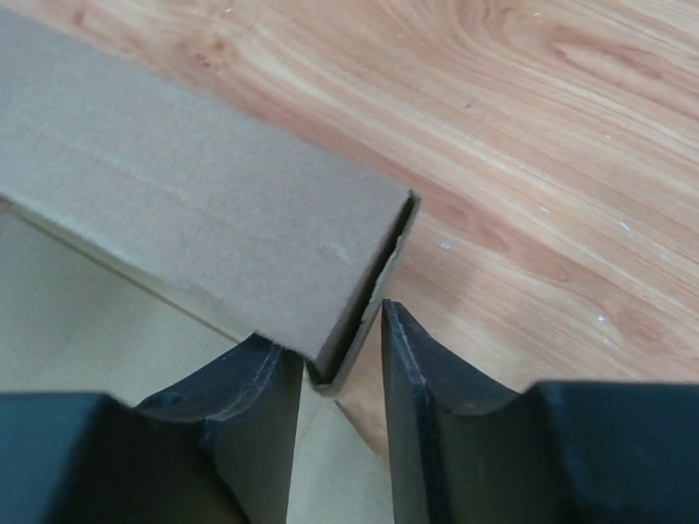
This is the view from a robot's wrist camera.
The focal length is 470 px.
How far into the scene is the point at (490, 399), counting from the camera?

74 mm

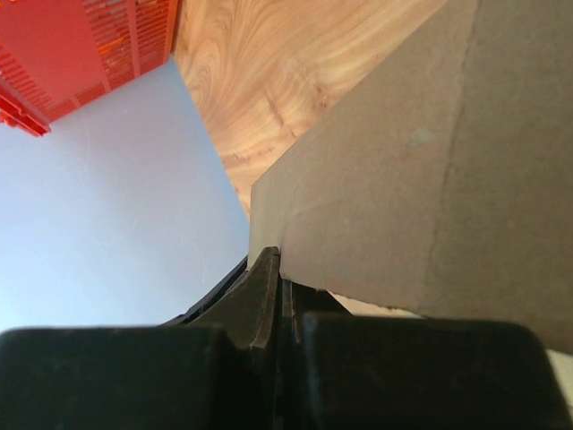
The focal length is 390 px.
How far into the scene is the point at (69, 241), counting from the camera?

639 mm

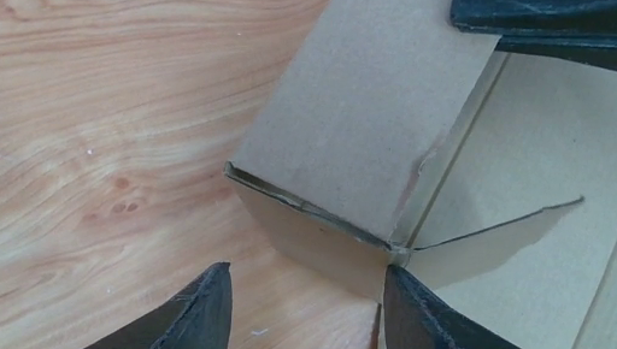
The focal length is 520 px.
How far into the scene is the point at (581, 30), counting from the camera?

132 mm

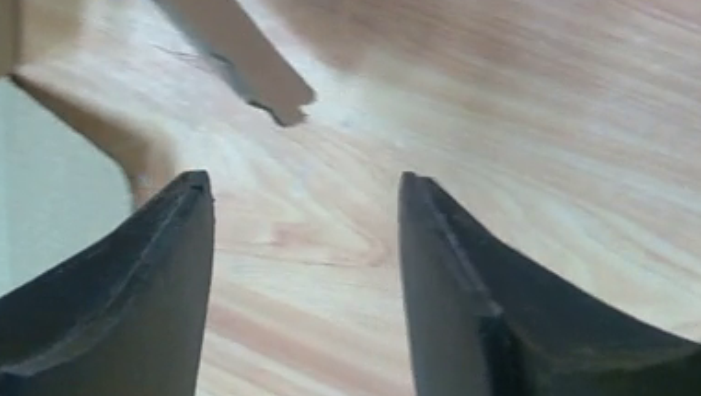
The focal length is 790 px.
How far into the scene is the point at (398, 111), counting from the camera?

209 mm

